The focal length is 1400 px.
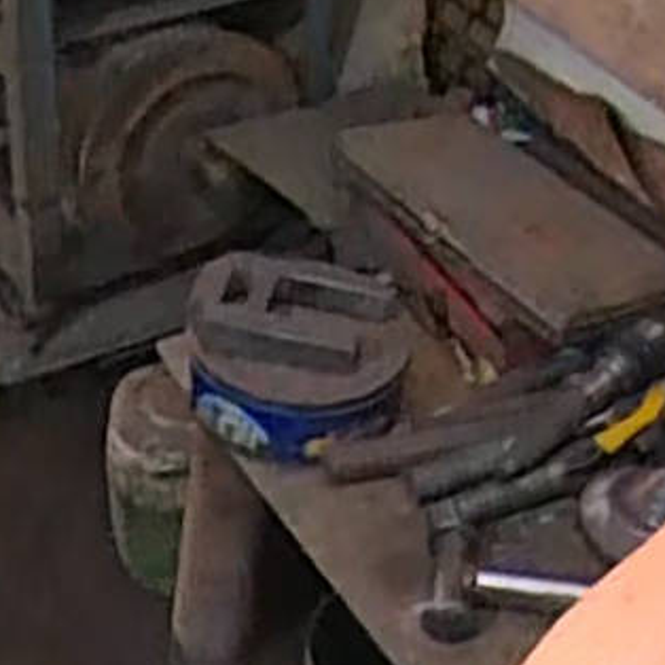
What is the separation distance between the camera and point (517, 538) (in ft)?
3.758

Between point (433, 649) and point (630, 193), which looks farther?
point (630, 193)

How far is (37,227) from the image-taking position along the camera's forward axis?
1663mm

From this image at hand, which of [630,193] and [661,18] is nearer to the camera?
[661,18]

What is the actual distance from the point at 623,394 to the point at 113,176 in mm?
752

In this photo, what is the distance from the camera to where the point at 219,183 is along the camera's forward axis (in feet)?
5.796

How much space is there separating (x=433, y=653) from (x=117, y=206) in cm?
84.5

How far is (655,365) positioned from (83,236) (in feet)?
2.545

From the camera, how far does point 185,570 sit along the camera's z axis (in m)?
1.494

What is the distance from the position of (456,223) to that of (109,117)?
1.683ft

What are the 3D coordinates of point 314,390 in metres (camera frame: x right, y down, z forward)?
(-0.015, 0.048, 1.153)

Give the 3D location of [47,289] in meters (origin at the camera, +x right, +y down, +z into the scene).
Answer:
(-0.347, -0.054, 1.724)

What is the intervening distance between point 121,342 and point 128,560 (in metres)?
0.310

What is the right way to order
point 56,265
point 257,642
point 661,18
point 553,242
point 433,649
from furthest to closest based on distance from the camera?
point 56,265
point 257,642
point 553,242
point 661,18
point 433,649

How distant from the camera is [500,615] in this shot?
1.059m

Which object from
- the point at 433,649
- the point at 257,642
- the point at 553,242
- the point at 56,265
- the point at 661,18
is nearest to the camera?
the point at 433,649

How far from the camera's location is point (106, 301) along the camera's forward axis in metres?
1.785

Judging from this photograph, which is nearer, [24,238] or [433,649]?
[433,649]

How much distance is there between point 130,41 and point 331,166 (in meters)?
0.338

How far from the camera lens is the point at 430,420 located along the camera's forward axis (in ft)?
3.985

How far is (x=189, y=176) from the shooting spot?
68.30 inches

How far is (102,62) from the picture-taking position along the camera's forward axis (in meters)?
1.605

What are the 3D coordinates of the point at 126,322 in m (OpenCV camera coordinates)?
(-0.267, -0.013, 1.826)
